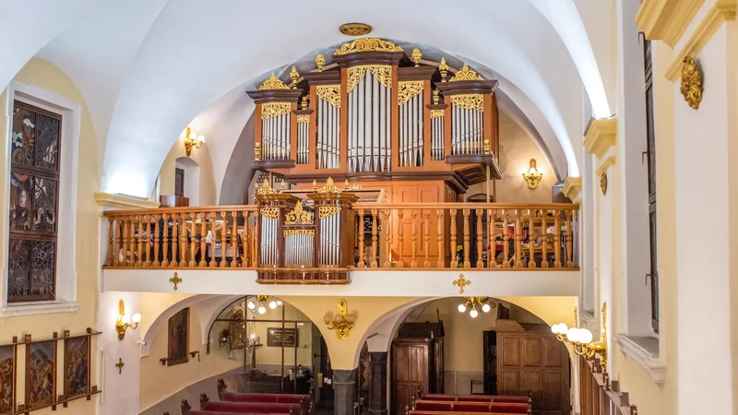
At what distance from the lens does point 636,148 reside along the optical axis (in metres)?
5.91

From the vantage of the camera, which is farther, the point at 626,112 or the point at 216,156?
the point at 216,156

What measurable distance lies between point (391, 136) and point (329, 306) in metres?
3.25

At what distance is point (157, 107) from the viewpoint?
12.6 metres

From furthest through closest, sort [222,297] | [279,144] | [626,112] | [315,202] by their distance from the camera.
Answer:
1. [222,297]
2. [279,144]
3. [315,202]
4. [626,112]

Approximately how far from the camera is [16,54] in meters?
9.27

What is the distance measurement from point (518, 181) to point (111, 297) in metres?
8.73

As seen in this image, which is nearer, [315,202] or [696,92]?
[696,92]

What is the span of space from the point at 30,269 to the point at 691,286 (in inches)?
375

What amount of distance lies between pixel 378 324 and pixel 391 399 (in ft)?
12.0

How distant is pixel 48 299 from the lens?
437 inches

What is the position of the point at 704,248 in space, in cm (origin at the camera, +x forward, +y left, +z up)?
(338, -148, -18)

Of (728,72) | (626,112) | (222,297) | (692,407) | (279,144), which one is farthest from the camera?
(222,297)

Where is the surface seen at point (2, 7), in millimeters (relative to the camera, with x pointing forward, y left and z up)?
(8648, 4132, 2250)

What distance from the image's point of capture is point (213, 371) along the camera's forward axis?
17.2 metres

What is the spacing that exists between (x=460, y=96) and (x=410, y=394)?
23.3 ft

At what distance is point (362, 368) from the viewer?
16891mm

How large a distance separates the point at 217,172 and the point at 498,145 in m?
5.77

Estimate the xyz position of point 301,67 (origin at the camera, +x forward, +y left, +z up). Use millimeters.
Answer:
(15273, 1349, 2781)

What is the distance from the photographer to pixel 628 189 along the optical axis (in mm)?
5863

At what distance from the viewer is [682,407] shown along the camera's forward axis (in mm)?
4023

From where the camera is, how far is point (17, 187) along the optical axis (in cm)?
1048

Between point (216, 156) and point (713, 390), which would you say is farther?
point (216, 156)
